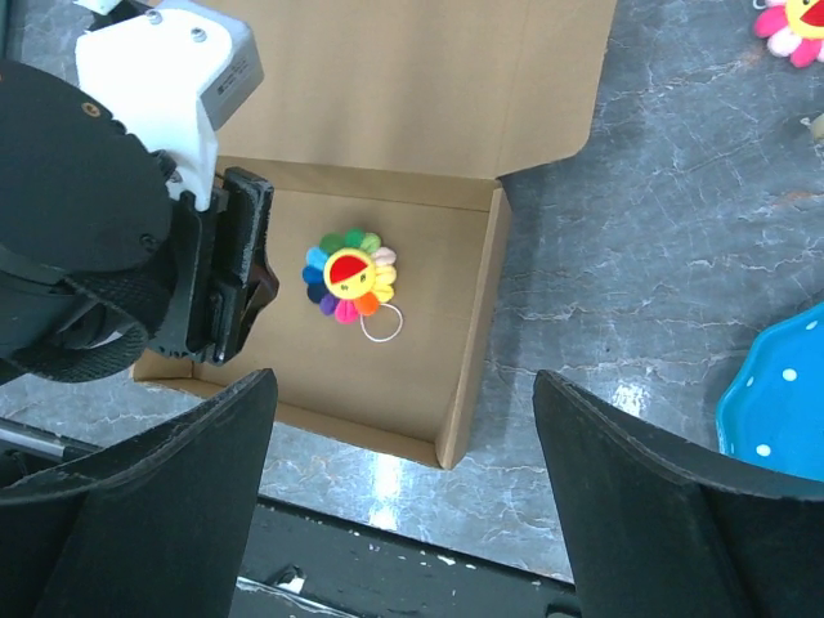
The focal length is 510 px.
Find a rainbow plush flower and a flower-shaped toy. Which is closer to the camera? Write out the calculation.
Rainbow plush flower: pixel (350, 273), depth: about 37.7 cm
Flower-shaped toy: pixel (791, 25), depth: about 31.2 cm
Compare the depths: 31.2 < 37.7
Answer: flower-shaped toy
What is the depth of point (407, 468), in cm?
38.1
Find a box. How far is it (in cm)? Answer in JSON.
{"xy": [390, 112], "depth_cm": 34.6}
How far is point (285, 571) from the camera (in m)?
0.402
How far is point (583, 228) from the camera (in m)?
0.356
